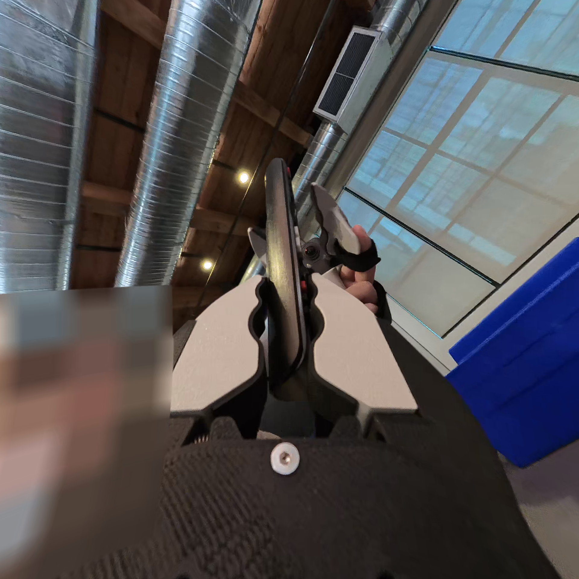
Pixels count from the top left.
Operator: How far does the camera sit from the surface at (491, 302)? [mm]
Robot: approx. 2229 mm
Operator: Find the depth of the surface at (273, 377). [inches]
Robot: approx. 4 in
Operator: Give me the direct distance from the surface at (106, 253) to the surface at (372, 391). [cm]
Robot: approx. 311 cm
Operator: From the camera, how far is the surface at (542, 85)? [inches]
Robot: approx. 80 in
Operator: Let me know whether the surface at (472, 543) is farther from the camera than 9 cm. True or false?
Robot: false
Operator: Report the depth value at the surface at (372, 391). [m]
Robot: approx. 0.07 m
